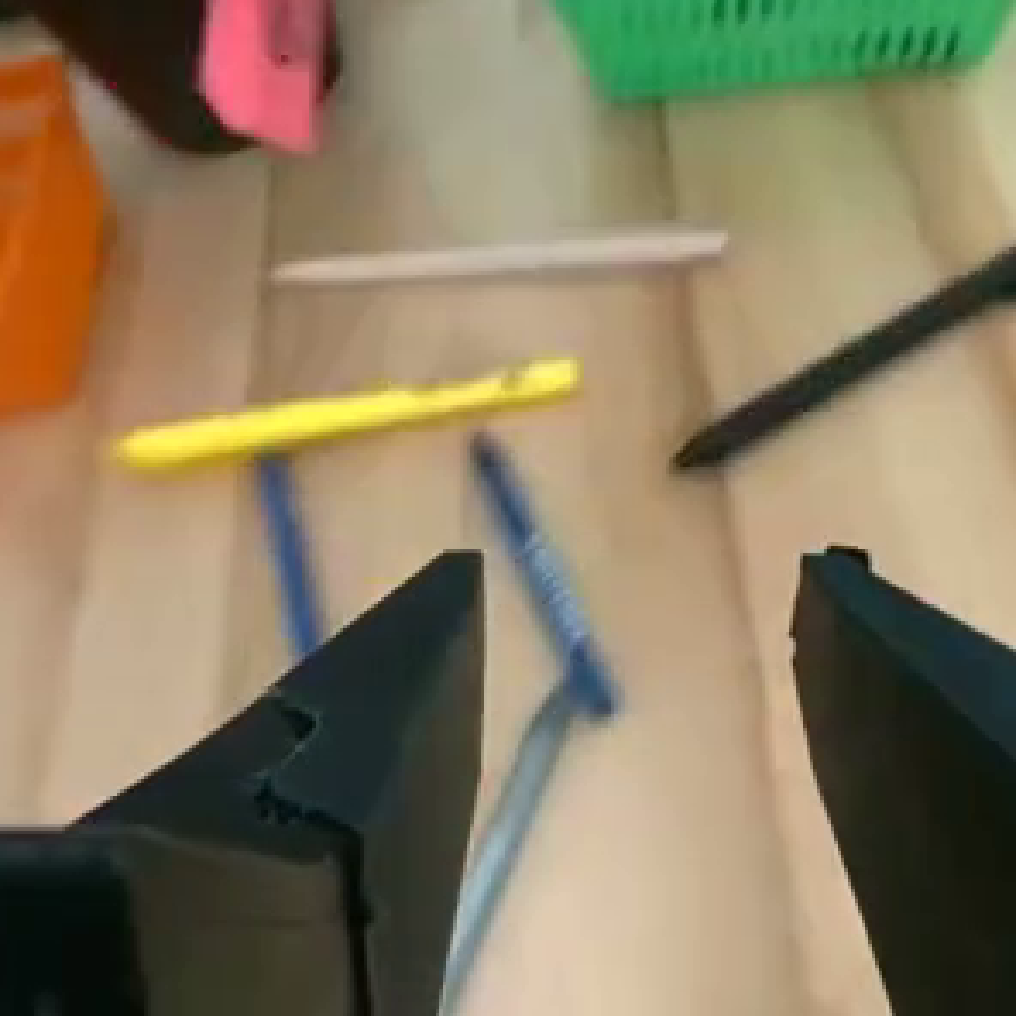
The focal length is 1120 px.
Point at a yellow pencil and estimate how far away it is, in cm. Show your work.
Pixel: (286, 427)
Edges: (119, 455), (578, 373)
Apparent span = √((578 − 119)² + (455 − 373)²) = 466 px
True span ≈ 13.7 cm
Distance = focal length × true span / apparent span = 1120 × 13.7 / 466 = 32.9 cm
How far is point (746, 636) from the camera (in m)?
0.270
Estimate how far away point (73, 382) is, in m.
0.360
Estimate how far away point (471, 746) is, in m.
0.092
